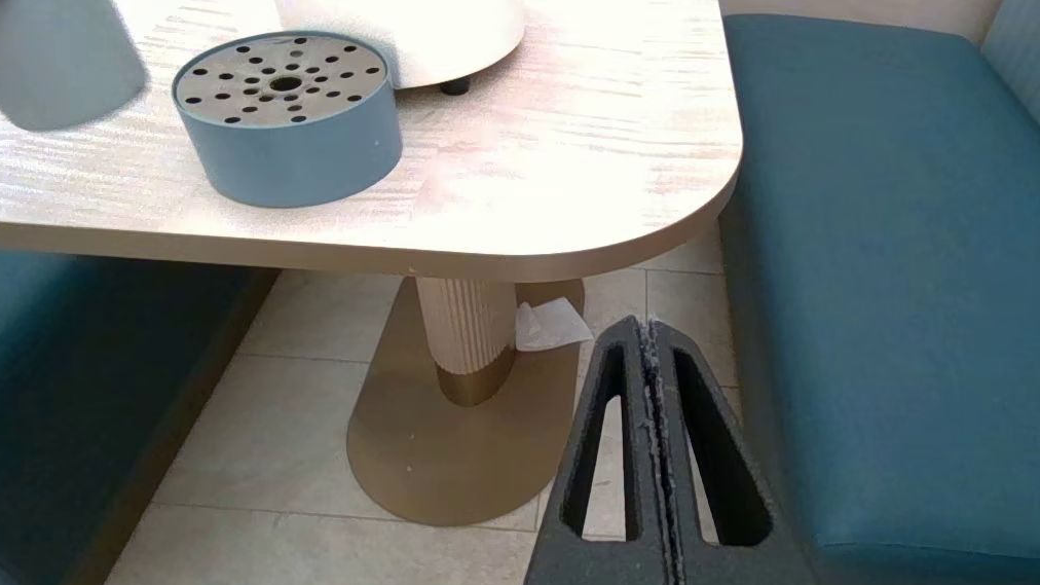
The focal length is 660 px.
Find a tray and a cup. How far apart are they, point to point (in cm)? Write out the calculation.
Tray: at (286, 118), depth ≈ 34.8 cm
Cup: at (34, 61), depth ≈ 26.0 cm
Offset across the image ≈ 6.3 cm
Depth offset = 34.8 − 26.0 = 8.8 cm
Distance = √(offset across the image² + depth offset²) = √(6.3² + 8.8²) = 10.8 cm
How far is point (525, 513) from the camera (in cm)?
105.1
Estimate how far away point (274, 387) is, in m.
1.209
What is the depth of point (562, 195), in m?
0.380
